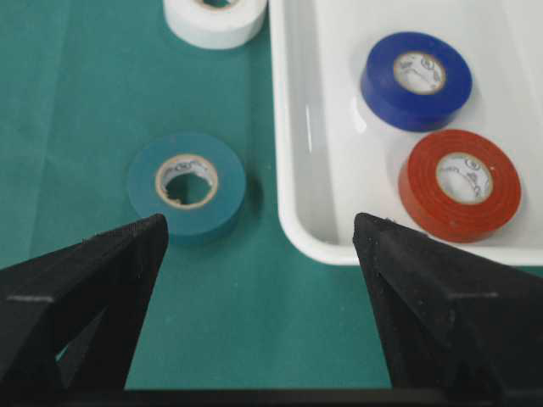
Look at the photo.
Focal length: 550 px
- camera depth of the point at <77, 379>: 0.116 meters
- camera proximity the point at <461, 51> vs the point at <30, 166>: the point at <30, 166>
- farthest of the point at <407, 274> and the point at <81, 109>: the point at <81, 109>
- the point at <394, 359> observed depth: 0.122 meters
